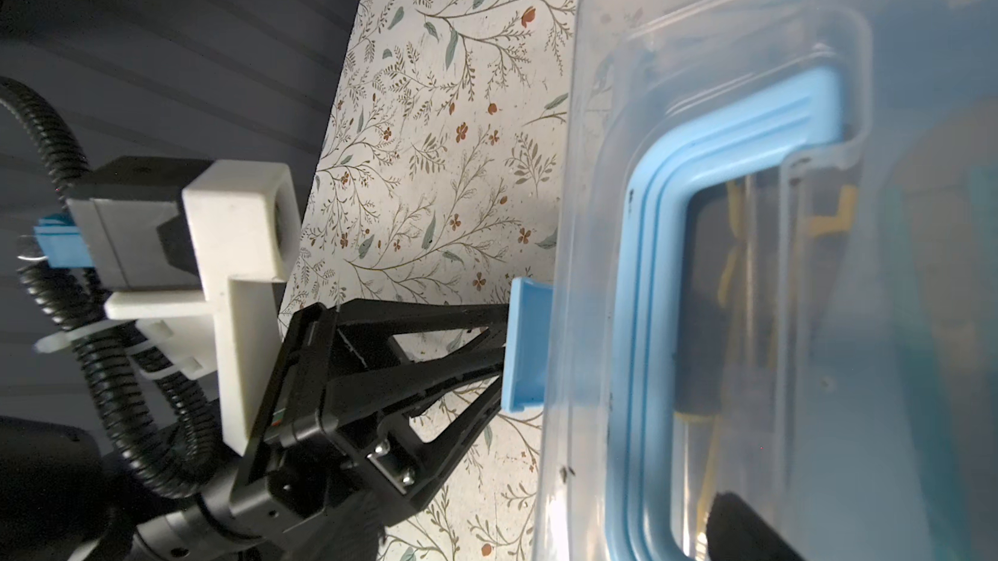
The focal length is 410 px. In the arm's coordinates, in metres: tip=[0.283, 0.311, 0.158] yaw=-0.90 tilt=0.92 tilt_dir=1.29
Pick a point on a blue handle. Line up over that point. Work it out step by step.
Blue handle: pixel (645, 248)
Going straight down, the gripper lands at: (713, 445)
Offset right in the image ≈ 0.024 m, ignoring height (the point only appears left of the landing spot because of the viewpoint)
Offset up in the image ≈ 0.060 m
Image right, in the arm's axes = (cos(yaw), sin(yaw)) = (cos(-0.90), sin(-0.90)) = (0.622, -0.783)
Image up, in the arm's axes = (-sin(yaw), cos(yaw)) = (0.783, 0.622)
Move = offset right * image right + offset up * image up = 0.024 * (0.622, -0.783) + 0.060 * (0.783, 0.622) = (0.062, 0.019) m
Goal = tip + move = (0.283, 0.311) + (0.062, 0.019) = (0.345, 0.330) m
Length of the move = sqrt(0.062^2 + 0.019^2) = 0.065 m
Lined up before moving (within 0.02 m)? 0.065 >= 0.02, so no
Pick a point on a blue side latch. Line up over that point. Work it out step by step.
Blue side latch: pixel (525, 347)
Going straight down, the gripper lands at: (713, 445)
Offset right in the image ≈ -0.040 m
Offset up in the image ≈ 0.042 m
Image right, in the arm's axes = (cos(yaw), sin(yaw)) = (cos(-0.90), sin(-0.90)) = (0.622, -0.783)
Image up, in the arm's axes = (-sin(yaw), cos(yaw)) = (0.783, 0.622)
Move = offset right * image right + offset up * image up = -0.040 * (0.622, -0.783) + 0.042 * (0.783, 0.622) = (0.008, 0.057) m
Goal = tip + move = (0.283, 0.311) + (0.008, 0.057) = (0.291, 0.368) m
Length of the move = sqrt(0.008^2 + 0.057^2) = 0.058 m
Lined up before moving (within 0.02 m)? 0.058 >= 0.02, so no
